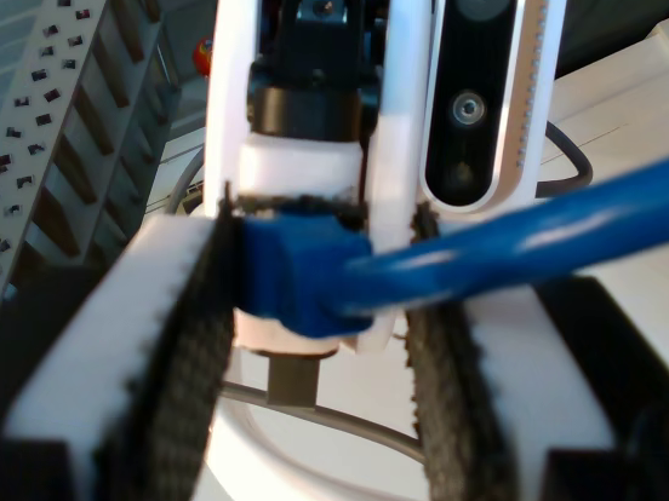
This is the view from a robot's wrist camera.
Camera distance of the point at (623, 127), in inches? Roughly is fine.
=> 72 inches
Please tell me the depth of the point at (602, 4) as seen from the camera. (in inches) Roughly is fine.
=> 58 inches
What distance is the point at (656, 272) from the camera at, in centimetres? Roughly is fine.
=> 164 centimetres
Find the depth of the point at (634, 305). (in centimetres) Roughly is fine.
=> 162 centimetres
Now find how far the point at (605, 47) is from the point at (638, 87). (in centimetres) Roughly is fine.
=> 14 centimetres
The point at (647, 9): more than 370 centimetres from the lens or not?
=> no
